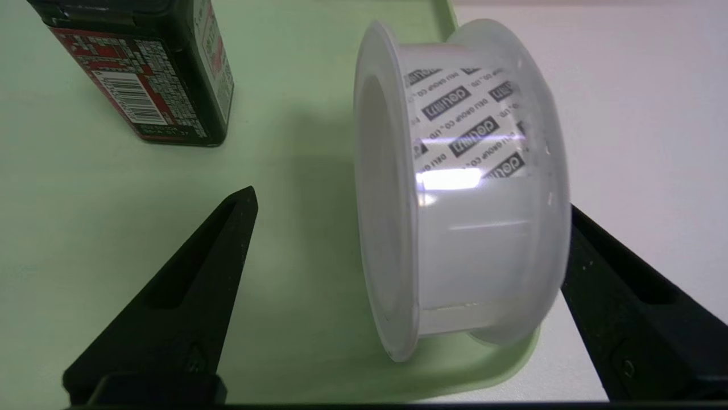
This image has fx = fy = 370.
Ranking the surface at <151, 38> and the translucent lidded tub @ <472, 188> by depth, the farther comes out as the surface at <151, 38>.
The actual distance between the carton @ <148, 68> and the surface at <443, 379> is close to 16.6 centimetres.
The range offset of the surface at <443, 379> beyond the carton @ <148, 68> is 2.6 centimetres.
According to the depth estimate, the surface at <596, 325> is 8.7 centimetres from the camera.
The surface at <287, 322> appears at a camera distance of 15.6 centimetres.
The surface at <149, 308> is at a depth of 7.3 centimetres.
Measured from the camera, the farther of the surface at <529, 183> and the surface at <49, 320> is the surface at <49, 320>.
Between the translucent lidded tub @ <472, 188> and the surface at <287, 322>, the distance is 10.7 centimetres.
